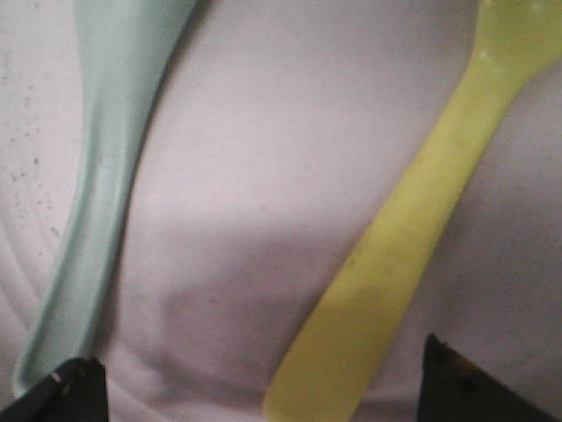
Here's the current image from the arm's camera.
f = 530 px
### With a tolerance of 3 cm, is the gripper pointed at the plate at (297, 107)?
No

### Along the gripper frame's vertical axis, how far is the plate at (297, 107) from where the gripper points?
Up 5.7 cm

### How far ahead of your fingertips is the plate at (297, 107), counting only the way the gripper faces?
3.6 cm

